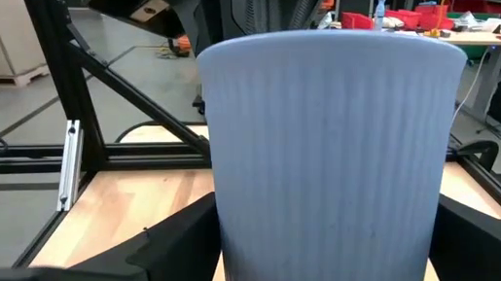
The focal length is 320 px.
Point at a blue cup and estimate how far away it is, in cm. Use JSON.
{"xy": [327, 169], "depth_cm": 6.7}
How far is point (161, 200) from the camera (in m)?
0.526
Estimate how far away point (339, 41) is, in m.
0.061
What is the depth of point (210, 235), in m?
0.088
